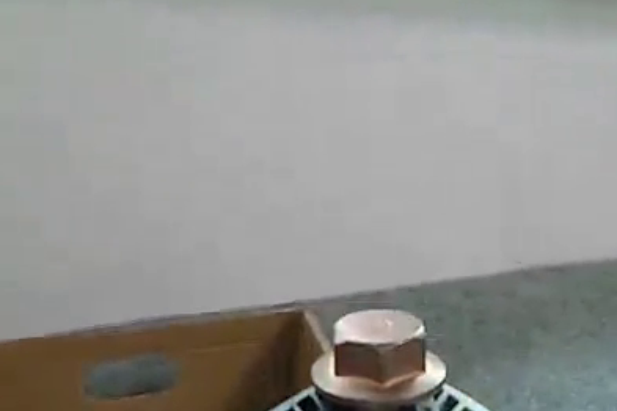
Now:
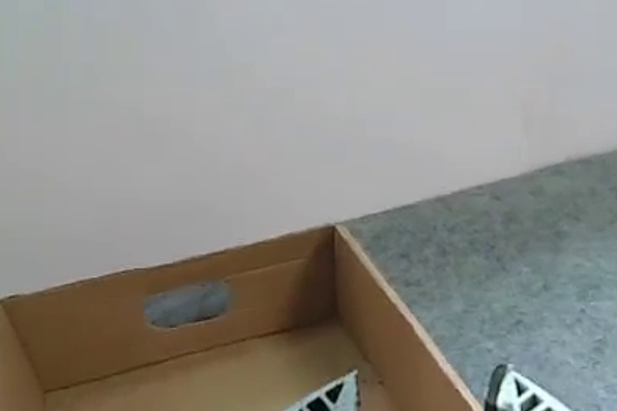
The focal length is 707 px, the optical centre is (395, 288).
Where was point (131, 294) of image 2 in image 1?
[72, 358]
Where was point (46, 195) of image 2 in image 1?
[1, 241]
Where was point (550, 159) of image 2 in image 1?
[524, 264]
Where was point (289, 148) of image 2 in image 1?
[265, 223]
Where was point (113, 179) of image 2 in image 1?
[76, 233]
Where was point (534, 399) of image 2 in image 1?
on the gripper
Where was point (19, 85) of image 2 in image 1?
out of view
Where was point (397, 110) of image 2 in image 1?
[379, 199]
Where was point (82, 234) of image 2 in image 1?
[33, 285]
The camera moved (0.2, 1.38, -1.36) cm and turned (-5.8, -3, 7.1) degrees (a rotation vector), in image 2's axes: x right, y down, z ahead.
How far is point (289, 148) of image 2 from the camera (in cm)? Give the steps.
Same point in image 1: (265, 223)
Lens distortion: small
With the camera's turn undone = (265, 223) rotated by (5.8, 3, -7.1) degrees = (290, 165)
Parallax in y = 165 - 148 = 17 px
Pixels from centre = 165 - 288 = -123 px
Depth = (focal length * move down - pixels from centre * move ahead) / parallax = (707 * 1.38 - (-123) * (-1.36)) / 17 = (975.66 - 167.28) / 17 = 808.38 / 17 = 47.6 cm
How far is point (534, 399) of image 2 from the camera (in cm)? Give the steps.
Same point in image 1: it moves with the camera, so can't triangulate
Depth by eye ~ 10.2 cm
